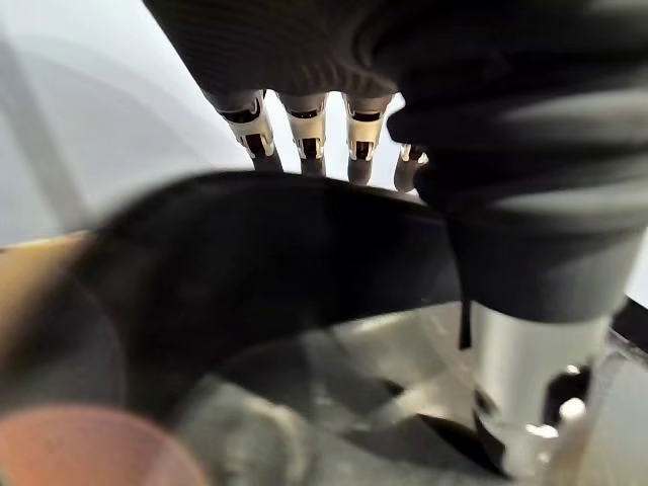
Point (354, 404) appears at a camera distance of 11.8 cm.
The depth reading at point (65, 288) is 12.4 cm.
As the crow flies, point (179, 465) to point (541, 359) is 11.1 cm.
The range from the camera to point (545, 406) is 7.9 cm.
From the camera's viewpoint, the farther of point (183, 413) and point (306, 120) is point (306, 120).
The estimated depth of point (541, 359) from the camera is 7.1 cm.
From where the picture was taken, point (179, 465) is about 10.3 cm away.
